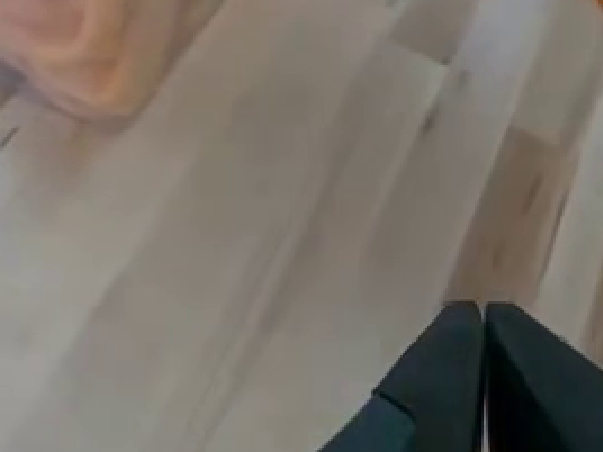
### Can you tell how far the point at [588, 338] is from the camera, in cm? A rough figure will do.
I'd estimate 34 cm.

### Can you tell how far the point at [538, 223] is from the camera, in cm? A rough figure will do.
I'd estimate 37 cm.

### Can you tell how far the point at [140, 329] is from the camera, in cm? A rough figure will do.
I'd estimate 32 cm.

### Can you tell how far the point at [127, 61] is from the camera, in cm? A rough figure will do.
I'd estimate 34 cm.

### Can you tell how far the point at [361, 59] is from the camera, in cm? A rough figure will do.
I'd estimate 40 cm.

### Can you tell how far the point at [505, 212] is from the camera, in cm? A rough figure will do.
I'd estimate 37 cm.

